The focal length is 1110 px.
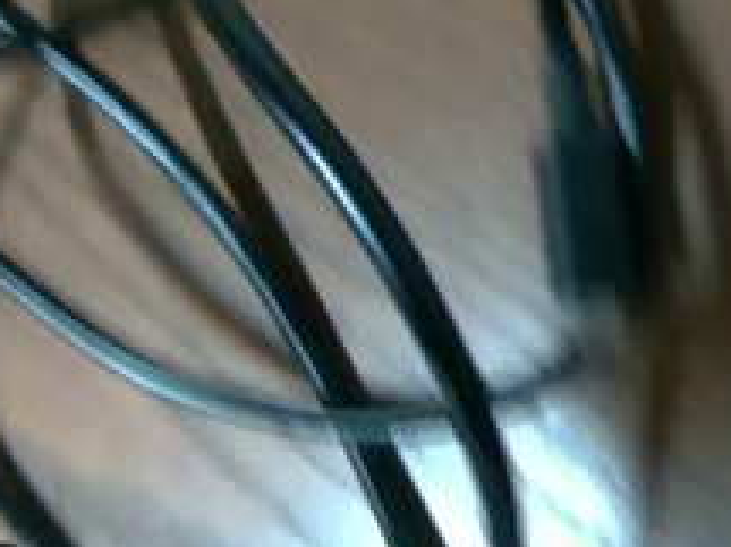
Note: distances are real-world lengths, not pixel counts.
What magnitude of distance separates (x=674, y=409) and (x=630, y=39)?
0.049 m

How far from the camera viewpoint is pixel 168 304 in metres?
0.178

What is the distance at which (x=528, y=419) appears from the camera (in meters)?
0.150

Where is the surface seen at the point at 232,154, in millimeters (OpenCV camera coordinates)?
(-20, -18, 173)

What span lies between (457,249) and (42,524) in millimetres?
86

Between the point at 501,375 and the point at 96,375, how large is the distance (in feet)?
0.229

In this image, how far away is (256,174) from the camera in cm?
17.1

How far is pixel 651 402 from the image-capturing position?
0.466ft

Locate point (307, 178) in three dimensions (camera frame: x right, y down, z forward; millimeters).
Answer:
(-8, -14, 166)

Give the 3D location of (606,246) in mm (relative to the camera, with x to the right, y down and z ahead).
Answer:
(31, -3, 138)

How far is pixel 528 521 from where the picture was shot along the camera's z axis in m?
0.149

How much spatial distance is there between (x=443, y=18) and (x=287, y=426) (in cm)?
6.4

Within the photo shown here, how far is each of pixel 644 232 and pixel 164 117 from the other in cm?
8.0

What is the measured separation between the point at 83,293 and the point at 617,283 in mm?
91

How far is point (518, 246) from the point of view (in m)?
0.151

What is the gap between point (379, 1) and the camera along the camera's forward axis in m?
0.161

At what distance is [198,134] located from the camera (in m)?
0.176

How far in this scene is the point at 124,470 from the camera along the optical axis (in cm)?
18.2
